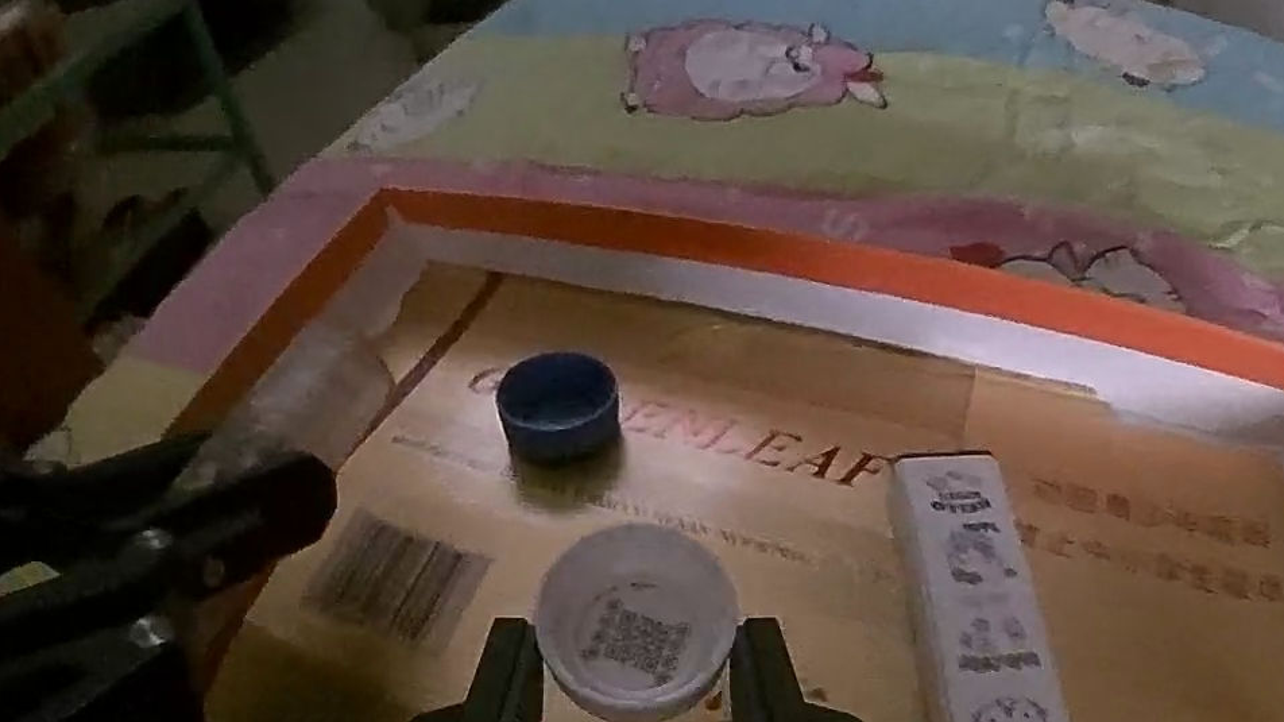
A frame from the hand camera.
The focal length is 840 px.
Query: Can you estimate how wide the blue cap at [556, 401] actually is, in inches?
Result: 1.2
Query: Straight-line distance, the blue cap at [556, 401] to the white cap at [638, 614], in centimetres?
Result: 9.6
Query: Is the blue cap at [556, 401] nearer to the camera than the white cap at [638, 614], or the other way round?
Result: white cap
